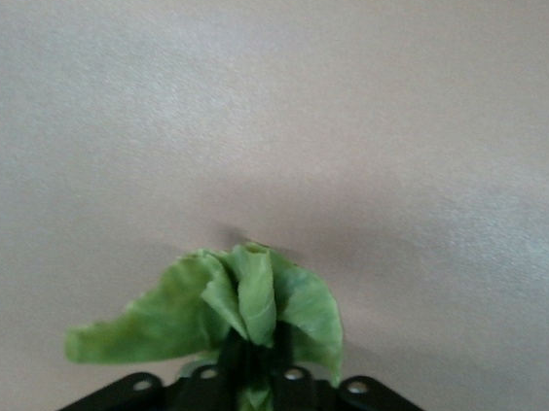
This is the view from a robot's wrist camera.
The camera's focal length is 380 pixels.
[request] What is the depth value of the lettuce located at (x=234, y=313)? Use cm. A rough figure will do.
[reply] The camera is 13 cm from the lettuce located at (x=234, y=313).
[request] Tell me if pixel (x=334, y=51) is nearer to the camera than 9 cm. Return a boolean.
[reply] False
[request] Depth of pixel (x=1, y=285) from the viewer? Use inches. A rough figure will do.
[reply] Estimated at 6 in.
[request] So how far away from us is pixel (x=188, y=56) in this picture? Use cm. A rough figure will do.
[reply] 15 cm or so.
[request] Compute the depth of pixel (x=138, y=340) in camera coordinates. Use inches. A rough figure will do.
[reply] The depth is 5 in.
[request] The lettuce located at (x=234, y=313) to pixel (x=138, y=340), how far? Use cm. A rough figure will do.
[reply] Straight line: 4 cm.
